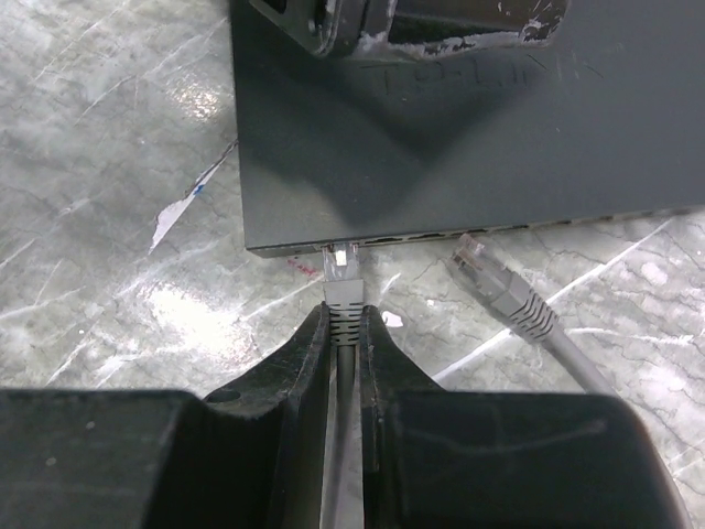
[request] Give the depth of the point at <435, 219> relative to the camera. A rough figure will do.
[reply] Around 5 in
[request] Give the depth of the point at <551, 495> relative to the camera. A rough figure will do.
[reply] Around 1 in
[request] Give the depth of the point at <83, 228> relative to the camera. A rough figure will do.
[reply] Around 6 in
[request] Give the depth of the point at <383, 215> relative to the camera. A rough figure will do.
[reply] Around 5 in
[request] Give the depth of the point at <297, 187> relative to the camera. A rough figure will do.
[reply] Around 5 in
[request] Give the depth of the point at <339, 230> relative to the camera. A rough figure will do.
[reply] Around 5 in
